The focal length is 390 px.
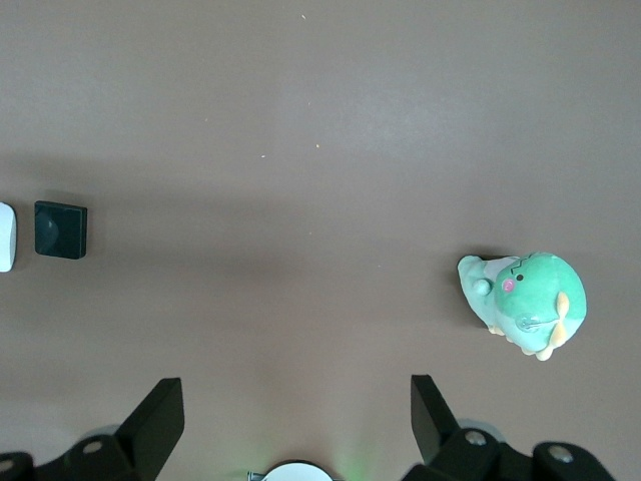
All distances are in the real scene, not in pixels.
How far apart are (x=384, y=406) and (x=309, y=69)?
0.568 metres

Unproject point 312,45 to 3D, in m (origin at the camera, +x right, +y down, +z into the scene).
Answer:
(-0.014, -0.280, 0.549)

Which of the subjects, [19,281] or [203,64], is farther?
[19,281]

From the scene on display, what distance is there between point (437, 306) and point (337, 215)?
225 millimetres

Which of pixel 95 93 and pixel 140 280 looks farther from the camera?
pixel 140 280

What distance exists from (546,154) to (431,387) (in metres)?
0.571

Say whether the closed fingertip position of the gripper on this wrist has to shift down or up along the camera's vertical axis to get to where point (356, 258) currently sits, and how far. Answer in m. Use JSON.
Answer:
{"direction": "up", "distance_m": 0.034}

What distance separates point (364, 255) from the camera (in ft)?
2.036

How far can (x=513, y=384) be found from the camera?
67.4 cm

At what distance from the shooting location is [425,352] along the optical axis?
2.161ft

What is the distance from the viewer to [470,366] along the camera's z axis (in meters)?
0.665

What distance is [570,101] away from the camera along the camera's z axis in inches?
22.26

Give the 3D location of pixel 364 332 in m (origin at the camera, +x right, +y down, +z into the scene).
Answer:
(0.069, 0.151, 0.651)

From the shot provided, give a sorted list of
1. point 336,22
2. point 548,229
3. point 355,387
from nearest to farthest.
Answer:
point 336,22
point 548,229
point 355,387

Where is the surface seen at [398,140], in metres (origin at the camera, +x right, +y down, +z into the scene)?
(0.113, -0.152, 0.580)

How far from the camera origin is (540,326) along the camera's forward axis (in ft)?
1.499

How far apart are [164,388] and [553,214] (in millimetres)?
630

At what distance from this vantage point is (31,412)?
68.9 cm

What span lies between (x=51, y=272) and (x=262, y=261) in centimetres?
34.8

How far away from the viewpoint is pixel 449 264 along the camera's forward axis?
0.623 meters

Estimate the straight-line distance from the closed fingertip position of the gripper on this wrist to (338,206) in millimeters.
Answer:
455

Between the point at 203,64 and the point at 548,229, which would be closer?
the point at 203,64

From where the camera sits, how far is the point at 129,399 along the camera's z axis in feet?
2.237

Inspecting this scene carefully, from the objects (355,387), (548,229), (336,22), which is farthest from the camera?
(355,387)

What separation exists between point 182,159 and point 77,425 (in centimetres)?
52.4

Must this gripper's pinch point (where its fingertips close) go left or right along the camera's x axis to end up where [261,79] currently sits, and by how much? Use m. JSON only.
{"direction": "left", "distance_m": 0.078}

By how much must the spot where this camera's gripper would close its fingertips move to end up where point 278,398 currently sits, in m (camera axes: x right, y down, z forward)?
(-0.066, 0.215, 0.516)
